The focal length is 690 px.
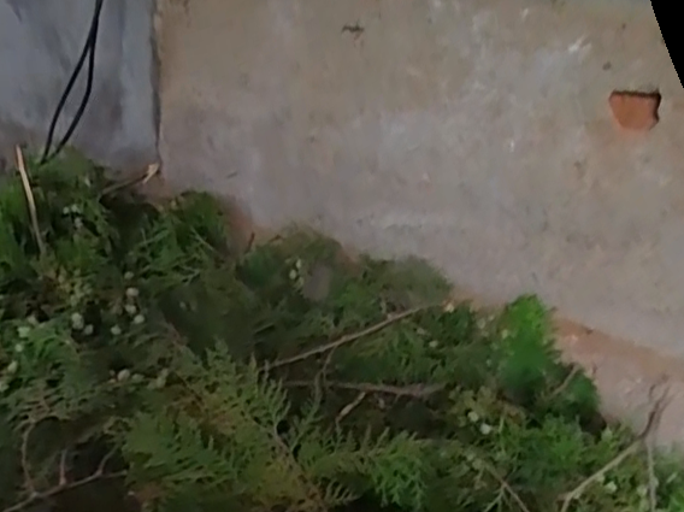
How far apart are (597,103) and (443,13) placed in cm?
24.0

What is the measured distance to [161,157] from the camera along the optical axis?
1241 mm

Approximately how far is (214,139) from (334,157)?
20.4 centimetres

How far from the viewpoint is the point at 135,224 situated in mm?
1063

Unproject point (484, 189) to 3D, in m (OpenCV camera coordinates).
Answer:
(0.206, -0.096, 1.002)

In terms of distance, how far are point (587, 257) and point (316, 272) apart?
0.40 m

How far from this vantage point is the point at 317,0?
3.467 ft

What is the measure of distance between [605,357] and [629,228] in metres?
0.18

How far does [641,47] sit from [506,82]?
0.577 feet

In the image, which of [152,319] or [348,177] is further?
[348,177]

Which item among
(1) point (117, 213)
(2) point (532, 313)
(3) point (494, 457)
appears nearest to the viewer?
(3) point (494, 457)

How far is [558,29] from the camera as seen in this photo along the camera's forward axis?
933 millimetres

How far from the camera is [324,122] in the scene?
115.8 centimetres

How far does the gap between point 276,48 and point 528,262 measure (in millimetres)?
516

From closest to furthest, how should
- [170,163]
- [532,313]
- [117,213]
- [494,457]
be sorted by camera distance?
[494,457] → [532,313] → [117,213] → [170,163]

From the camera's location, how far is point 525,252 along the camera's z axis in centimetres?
101.0

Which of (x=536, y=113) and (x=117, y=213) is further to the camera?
(x=117, y=213)

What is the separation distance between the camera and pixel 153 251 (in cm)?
103.2

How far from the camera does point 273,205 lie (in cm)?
126.9

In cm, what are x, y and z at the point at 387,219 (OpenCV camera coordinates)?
(7.2, -5.7, 110.1)

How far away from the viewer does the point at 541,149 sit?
0.95m

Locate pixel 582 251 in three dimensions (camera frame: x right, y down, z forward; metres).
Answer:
(0.330, -0.007, 0.954)

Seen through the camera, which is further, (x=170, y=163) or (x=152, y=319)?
(x=170, y=163)
